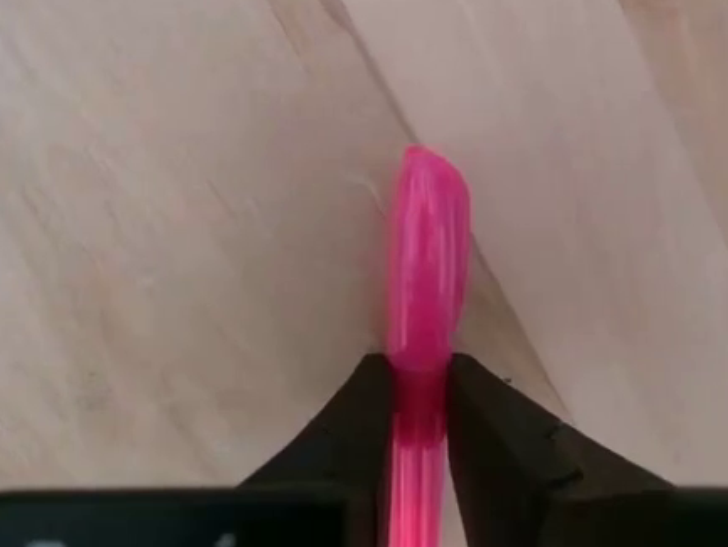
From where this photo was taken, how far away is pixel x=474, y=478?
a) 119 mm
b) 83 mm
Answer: b
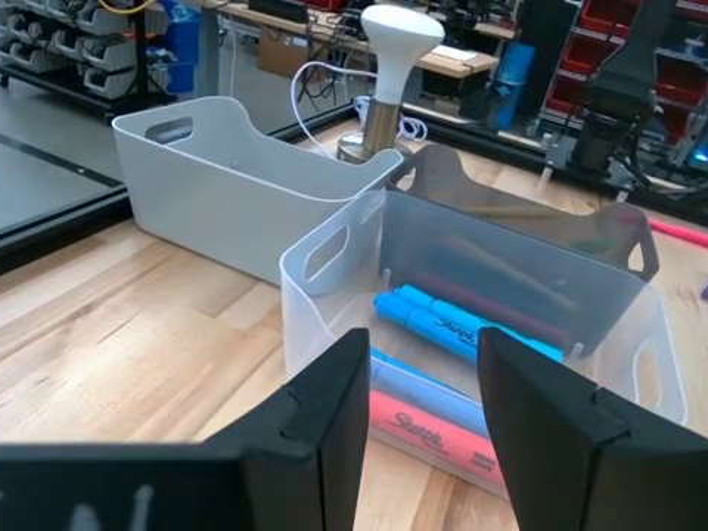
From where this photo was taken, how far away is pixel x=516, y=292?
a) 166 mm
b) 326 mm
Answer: b
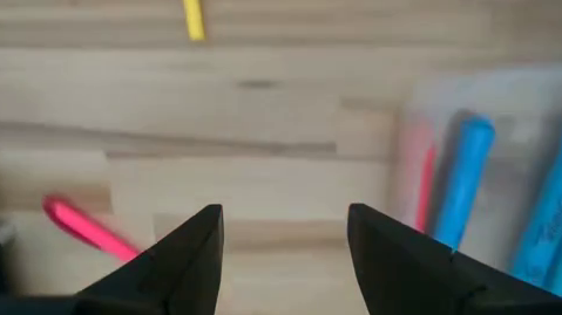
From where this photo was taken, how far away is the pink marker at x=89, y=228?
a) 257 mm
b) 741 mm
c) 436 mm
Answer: a
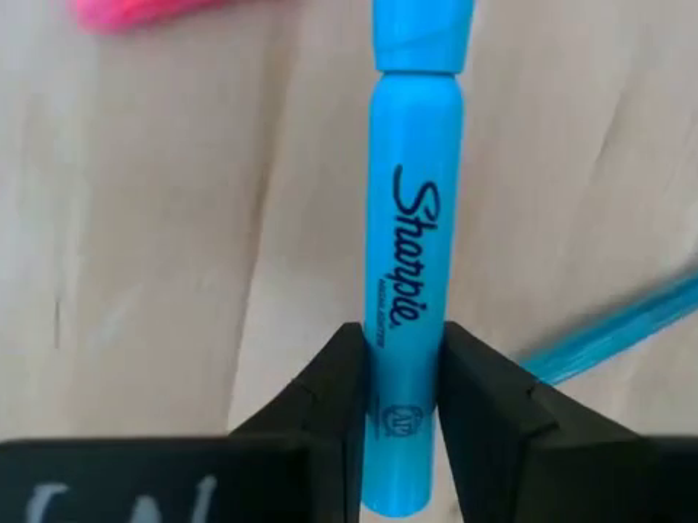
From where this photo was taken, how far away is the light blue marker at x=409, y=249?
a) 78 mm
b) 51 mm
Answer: a
